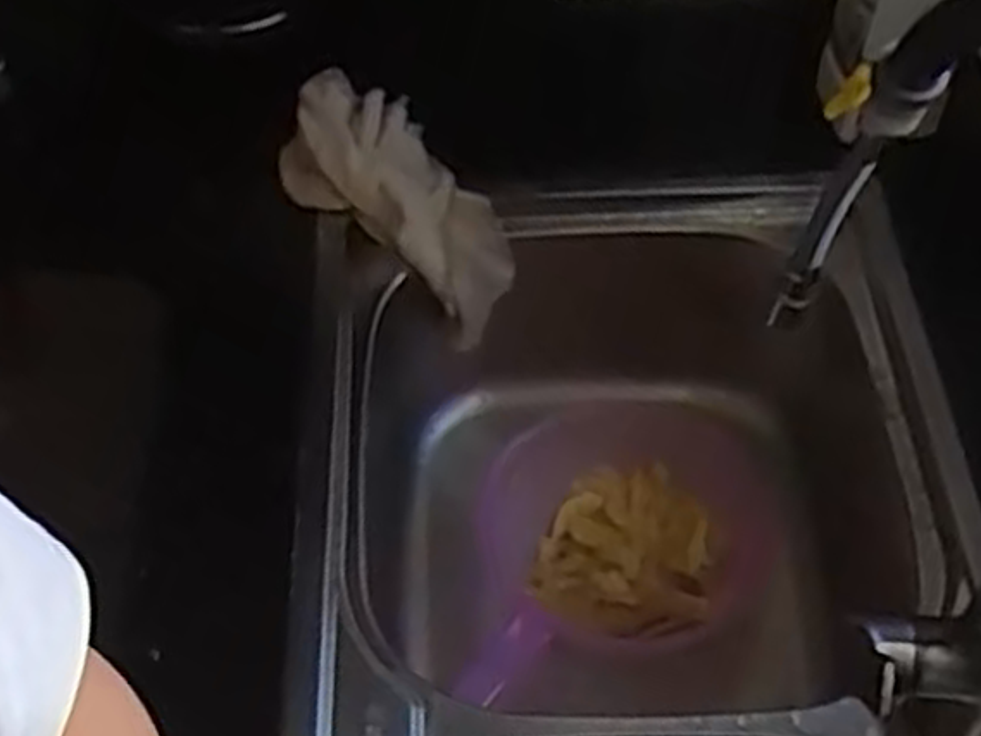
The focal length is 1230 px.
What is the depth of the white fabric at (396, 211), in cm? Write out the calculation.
Endpoints: (297, 102), (510, 289)
Physical size ≈ 21.1 cm
Size in pixels = √((510 − 297)² + (289 − 102)²) = 283 px
Depth = focal length × physical size ÷ size in pixels = 1230 × 21.1 ÷ 283 = 91.7 cm
